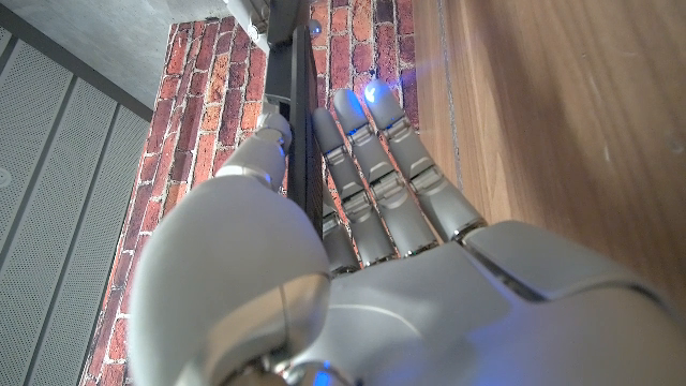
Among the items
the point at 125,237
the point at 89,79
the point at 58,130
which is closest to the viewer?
the point at 125,237

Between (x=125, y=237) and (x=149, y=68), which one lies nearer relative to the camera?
(x=125, y=237)

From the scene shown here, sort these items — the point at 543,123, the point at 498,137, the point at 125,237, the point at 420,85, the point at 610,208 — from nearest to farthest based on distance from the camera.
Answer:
1. the point at 610,208
2. the point at 543,123
3. the point at 498,137
4. the point at 420,85
5. the point at 125,237

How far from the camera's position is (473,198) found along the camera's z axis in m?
0.26

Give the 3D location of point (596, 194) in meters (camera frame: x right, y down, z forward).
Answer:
(0.119, -0.002, 0.109)

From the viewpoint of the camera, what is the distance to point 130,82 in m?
1.30

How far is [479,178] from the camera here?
0.24 metres

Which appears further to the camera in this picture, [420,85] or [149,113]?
[149,113]

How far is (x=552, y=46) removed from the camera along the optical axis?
5.37 inches

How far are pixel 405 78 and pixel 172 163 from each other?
2.391 ft

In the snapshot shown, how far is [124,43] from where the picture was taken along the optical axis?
108.2 cm

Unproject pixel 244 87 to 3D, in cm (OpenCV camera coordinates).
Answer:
(-29.8, -33.1, 76.7)

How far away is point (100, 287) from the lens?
1169 millimetres

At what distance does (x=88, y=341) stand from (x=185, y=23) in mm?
1369

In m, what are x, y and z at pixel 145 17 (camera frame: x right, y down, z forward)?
(-0.781, -0.677, 0.968)

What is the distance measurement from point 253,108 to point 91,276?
3.834ft

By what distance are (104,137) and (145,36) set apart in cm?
56.4

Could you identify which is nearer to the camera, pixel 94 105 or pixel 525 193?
pixel 525 193

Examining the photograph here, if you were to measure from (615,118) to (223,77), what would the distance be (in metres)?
0.92

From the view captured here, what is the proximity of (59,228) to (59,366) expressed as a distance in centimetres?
53.7

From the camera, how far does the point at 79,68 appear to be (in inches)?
46.08

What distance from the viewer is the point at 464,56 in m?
0.28

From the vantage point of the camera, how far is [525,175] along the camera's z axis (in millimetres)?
163
